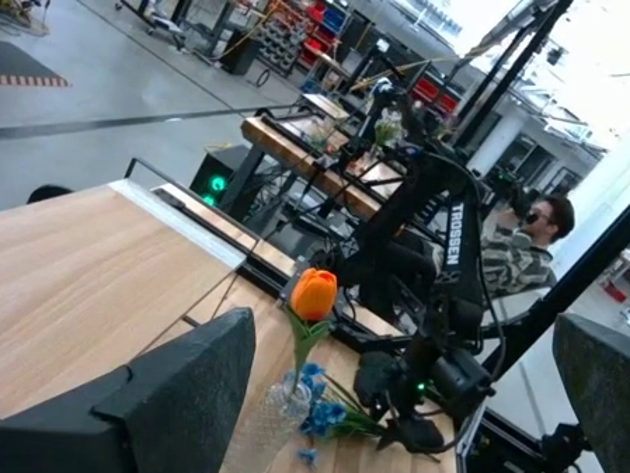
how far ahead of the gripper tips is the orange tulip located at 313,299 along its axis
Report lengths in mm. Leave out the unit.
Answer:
249
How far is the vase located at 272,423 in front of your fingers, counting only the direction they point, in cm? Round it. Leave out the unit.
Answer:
32
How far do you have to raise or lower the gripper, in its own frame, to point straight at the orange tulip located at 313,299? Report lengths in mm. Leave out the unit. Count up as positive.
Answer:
-109
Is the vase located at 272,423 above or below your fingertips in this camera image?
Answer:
below
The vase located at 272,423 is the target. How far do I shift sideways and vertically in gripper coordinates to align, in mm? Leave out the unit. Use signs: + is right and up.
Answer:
(-120, -292)
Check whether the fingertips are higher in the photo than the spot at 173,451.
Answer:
yes
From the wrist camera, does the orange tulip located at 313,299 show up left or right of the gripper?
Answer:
left
